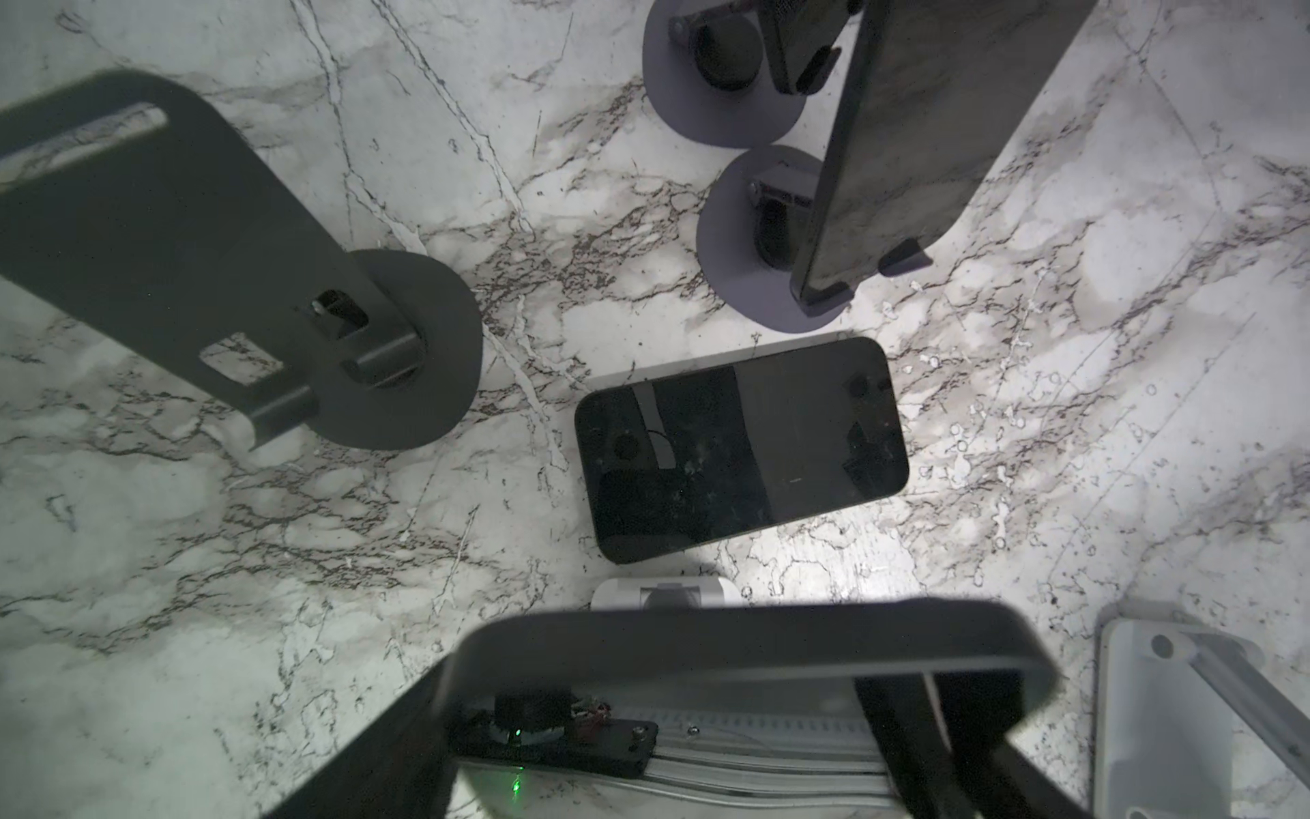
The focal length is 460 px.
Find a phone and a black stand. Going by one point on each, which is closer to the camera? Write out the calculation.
Phone: at (739, 448), depth ~ 20.7 cm
Black stand: at (157, 234), depth ~ 10.7 cm
Comparison: 10.7 < 20.7
Closer to the camera: black stand
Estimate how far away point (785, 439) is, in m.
0.210
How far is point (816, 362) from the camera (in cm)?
21.3
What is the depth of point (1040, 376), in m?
0.229
